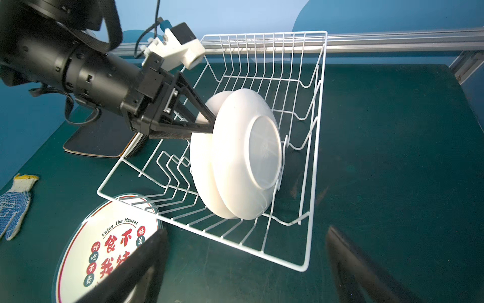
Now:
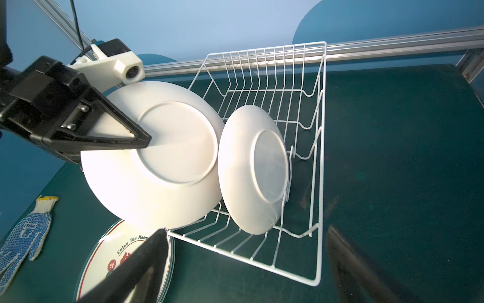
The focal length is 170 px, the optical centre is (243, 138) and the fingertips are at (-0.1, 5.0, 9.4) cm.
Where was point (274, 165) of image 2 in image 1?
[267, 153]
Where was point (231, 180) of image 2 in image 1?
[224, 162]
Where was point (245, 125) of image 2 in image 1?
[242, 108]
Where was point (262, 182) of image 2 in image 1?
[255, 168]
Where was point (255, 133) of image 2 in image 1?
[251, 118]
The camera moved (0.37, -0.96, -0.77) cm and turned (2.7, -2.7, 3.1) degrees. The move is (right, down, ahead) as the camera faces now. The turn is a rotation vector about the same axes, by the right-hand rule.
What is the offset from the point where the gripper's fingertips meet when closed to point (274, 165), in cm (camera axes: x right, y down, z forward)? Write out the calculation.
Match in image 1: (267, 153)
Lens distortion: small
Without the rotation = (267, 153) rotated by (-2.7, 2.7, -3.1) degrees = (276, 160)
Parallax in y = 160 - 165 = -5 px, too small to triangulate
Estimated depth: about 27.6 cm
Right of the camera: about 5.0 cm
Down from the camera: about 4.1 cm
Offset = (right, down, depth) - fingertips = (5.0, 4.1, 27.6) - (-0.1, 5.0, 9.4) = (5.1, -0.9, 18.2) cm
Between the fingers? no
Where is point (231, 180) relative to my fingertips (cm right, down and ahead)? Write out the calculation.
Match in image 1: (224, 162)
Lens distortion: small
Without the rotation = (224, 162) rotated by (-2.7, 2.7, -3.1) degrees = (233, 171)
Parallax in y = 171 - 180 = -9 px, too small to triangulate
Estimated depth: about 21.7 cm
Right of the camera: about -1.6 cm
Down from the camera: about 4.9 cm
Offset = (right, down, depth) - fingertips = (-1.6, 4.9, 21.7) - (-0.1, 5.0, 9.4) = (-1.5, -0.1, 12.3) cm
Between the fingers? no
